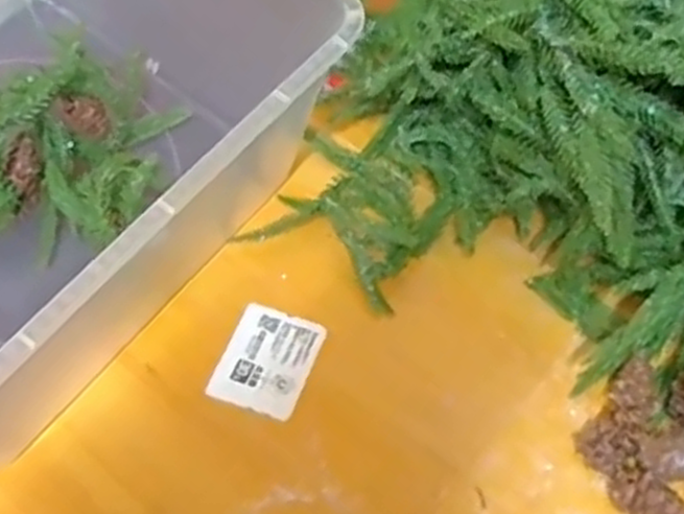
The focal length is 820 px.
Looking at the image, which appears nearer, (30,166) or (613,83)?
(613,83)

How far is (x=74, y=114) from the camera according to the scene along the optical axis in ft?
1.629

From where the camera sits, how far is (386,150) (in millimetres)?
503

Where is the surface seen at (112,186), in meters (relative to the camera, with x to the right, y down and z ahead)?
(-0.121, -0.037, 0.439)

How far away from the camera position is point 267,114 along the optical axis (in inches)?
14.60

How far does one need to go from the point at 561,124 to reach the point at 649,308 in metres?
0.101

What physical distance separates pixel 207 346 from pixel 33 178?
142mm

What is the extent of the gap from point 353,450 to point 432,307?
93mm

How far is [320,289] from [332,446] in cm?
9.5

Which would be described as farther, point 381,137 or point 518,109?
point 381,137

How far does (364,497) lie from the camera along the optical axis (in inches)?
16.24

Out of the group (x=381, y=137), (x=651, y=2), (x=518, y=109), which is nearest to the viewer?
(x=651, y=2)

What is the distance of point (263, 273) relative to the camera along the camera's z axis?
1.598ft

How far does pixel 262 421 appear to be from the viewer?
0.439 metres

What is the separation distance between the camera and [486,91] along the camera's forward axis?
451 millimetres

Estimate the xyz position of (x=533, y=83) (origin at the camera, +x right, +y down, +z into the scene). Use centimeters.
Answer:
(9.9, -9.0, 42.3)

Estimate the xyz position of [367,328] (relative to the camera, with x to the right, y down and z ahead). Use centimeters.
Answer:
(1.4, 4.0, 46.3)

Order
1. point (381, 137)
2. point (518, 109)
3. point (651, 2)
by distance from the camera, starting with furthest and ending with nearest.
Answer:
1. point (381, 137)
2. point (518, 109)
3. point (651, 2)

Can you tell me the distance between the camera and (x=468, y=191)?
1.536ft

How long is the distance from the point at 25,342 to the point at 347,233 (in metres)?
0.201

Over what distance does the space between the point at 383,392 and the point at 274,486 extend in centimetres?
7.4

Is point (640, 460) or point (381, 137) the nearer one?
point (640, 460)

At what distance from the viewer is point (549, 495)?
0.407 m
